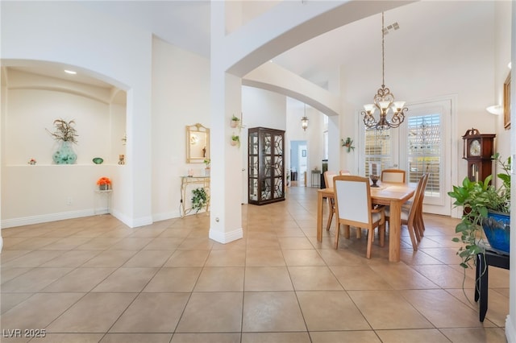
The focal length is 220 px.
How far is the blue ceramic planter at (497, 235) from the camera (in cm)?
146.3
